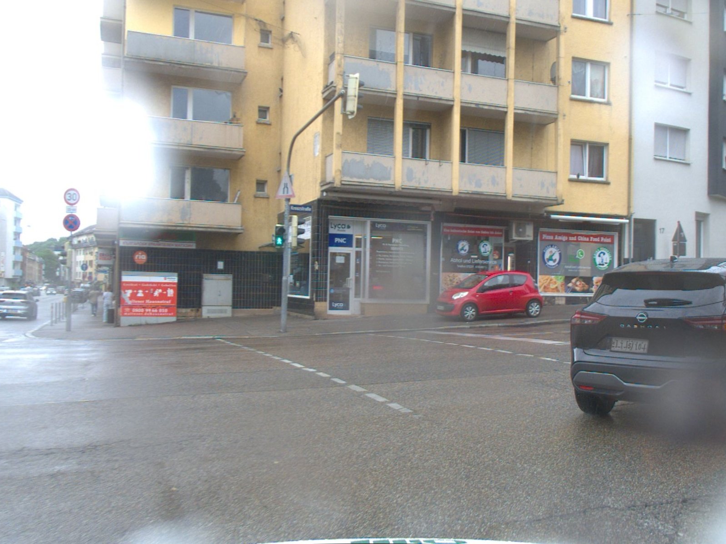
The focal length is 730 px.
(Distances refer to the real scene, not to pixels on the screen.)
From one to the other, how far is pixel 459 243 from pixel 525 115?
4.85 meters

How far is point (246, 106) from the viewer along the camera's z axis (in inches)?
1158

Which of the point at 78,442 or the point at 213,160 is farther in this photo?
the point at 213,160

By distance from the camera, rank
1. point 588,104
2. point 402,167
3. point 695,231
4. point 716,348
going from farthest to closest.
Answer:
point 695,231
point 588,104
point 402,167
point 716,348

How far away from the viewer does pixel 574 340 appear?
6958 millimetres

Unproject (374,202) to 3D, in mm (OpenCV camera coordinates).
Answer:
(372, -2208, 24283)

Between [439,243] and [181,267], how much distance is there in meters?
10.1

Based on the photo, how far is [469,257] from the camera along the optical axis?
105ft

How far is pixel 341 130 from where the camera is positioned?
900 inches

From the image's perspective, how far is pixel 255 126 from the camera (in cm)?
2955

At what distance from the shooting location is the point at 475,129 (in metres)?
26.0

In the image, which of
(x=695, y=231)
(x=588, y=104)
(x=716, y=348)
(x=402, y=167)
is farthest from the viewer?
(x=695, y=231)

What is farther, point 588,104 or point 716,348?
point 588,104

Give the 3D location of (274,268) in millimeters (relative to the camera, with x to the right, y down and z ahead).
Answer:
(-3594, -126, 29760)

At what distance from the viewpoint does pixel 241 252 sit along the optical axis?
29.3 m

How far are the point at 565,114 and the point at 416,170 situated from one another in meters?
6.15

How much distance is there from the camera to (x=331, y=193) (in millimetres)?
23732

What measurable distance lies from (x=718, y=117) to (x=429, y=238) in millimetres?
14674

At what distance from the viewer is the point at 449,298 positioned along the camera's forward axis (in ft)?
75.4

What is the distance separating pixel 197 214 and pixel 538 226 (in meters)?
12.8

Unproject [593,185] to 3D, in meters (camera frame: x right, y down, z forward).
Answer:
(8.74, -3.12, 27.69)

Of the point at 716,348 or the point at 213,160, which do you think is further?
the point at 213,160

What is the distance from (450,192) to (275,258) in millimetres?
8735
